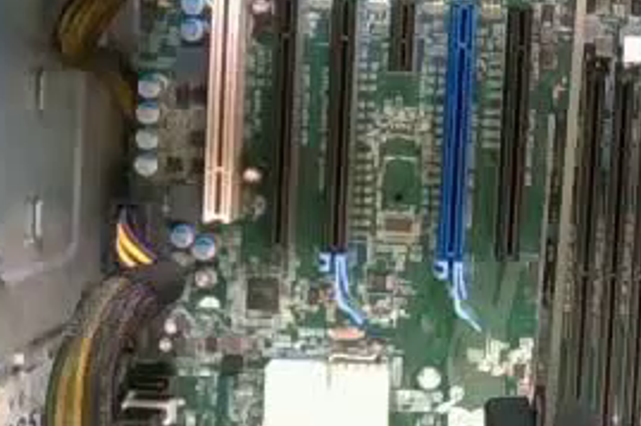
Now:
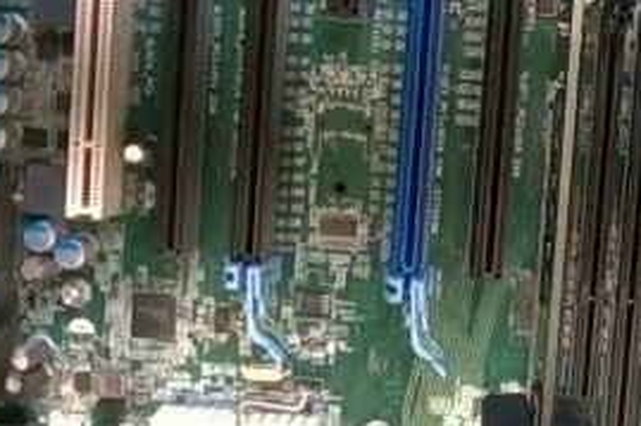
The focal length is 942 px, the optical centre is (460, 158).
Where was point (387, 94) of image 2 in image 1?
[431, 127]
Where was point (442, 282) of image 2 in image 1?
[475, 263]
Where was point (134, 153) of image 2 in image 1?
[252, 174]
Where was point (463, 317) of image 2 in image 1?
[491, 289]
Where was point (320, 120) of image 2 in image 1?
[383, 147]
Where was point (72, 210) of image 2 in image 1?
[208, 216]
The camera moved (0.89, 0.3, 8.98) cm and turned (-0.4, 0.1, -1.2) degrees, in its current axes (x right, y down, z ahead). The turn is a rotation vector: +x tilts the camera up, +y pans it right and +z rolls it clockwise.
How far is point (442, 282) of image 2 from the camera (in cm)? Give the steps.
Match in image 1: (475, 263)
Lens distortion: small
Corrected for the turn = (475, 263) rotated by (0.4, -0.1, 1.2) degrees = (471, 257)
Shift in x = 471 - 442 = 29 px
Pixels from centre = 471 - 460 = 11 px
Depth = (focal length × move right - pixels from centre × move ahead) / shift = (942 × 0.89 - 11 × 8.98) / 29 = (838.38 - 98.78) / 29 = 739.6 / 29 = 25.5 cm
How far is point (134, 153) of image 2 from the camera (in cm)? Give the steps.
Match in image 1: (252, 174)
Lens distortion: small
Corrected for the turn = (252, 174) rotated by (0.4, -0.1, 1.2) degrees = (250, 163)
Shift in x = 250 - 134 = 116 px
Pixels from centre = 250 - 460 = -210 px
Depth = (focal length × move right - pixels from centre × move ahead) / shift = (942 × 0.89 - (-210) × 8.98) / 116 = (838.38 - (-1885.8)) / 116 = 2724.18 / 116 = 23.5 cm
